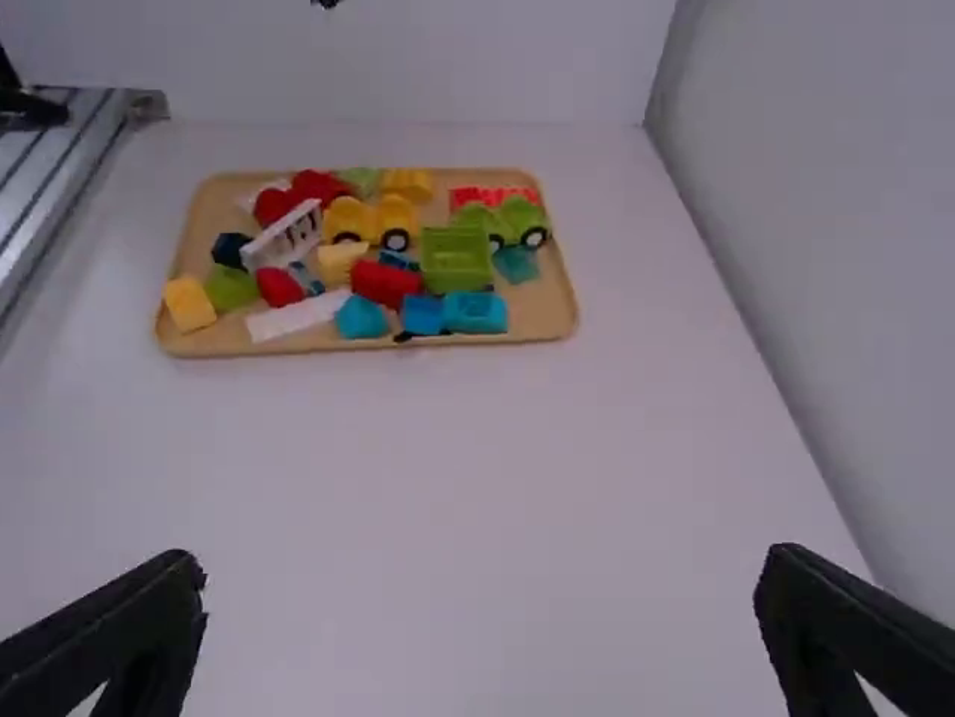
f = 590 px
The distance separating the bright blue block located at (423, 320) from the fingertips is 42 centimeters.
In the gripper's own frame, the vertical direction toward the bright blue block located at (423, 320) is down.
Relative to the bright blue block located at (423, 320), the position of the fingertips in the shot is lower.
